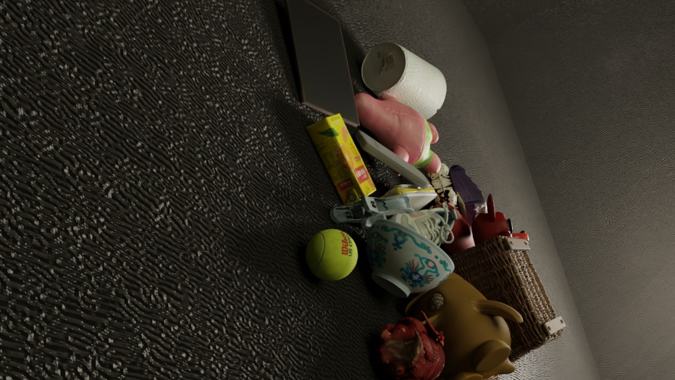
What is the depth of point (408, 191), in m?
1.206
